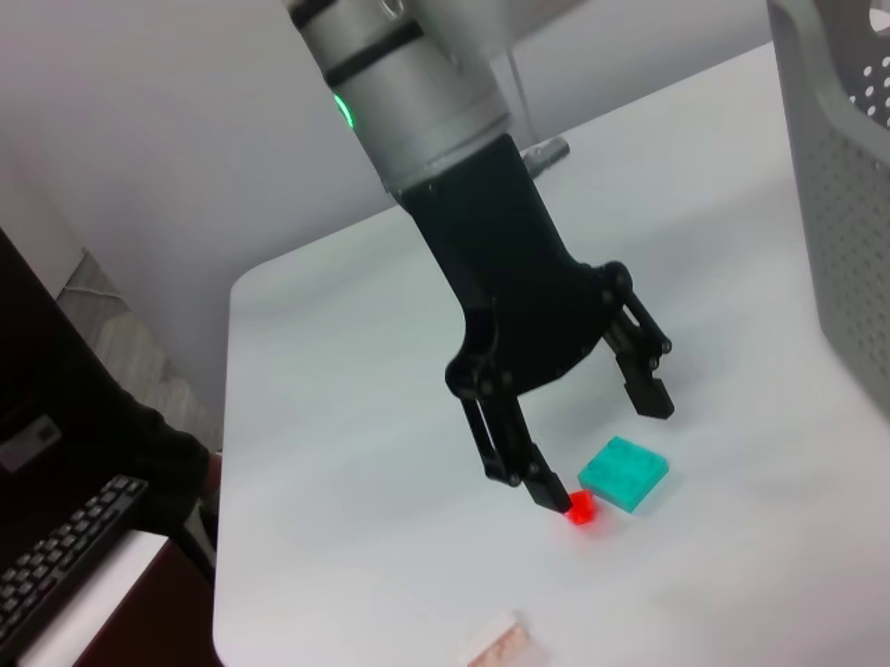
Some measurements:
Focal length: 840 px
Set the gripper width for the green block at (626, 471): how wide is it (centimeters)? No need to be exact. A gripper closing on the green block at (626, 471) needs an opening of about 3 centimeters.
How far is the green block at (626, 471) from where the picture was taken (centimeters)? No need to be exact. In this image, the depth of the green block at (626, 471) is roughly 41 centimeters.
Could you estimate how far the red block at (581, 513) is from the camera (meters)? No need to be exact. From the viewpoint of this photo, the red block at (581, 513) is 0.40 meters away.
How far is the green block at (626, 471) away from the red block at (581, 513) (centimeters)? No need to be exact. The real-world distance between the green block at (626, 471) and the red block at (581, 513) is approximately 3 centimeters.
